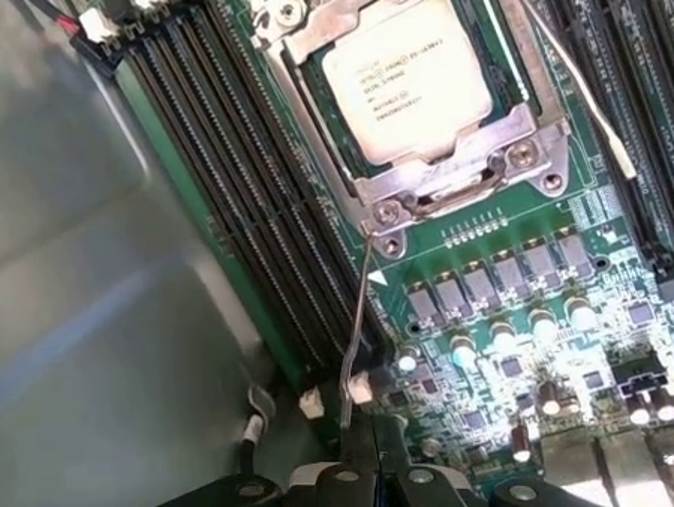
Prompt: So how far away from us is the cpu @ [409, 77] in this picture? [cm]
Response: 17.9 centimetres.

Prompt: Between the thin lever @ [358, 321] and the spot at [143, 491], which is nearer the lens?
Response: The spot at [143, 491].

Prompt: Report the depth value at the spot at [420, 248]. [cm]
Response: 20.6 centimetres.

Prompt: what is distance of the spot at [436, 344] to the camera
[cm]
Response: 21.8 centimetres.

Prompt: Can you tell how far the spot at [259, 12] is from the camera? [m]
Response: 0.185 metres.

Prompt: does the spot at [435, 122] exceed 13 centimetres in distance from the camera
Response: Yes.

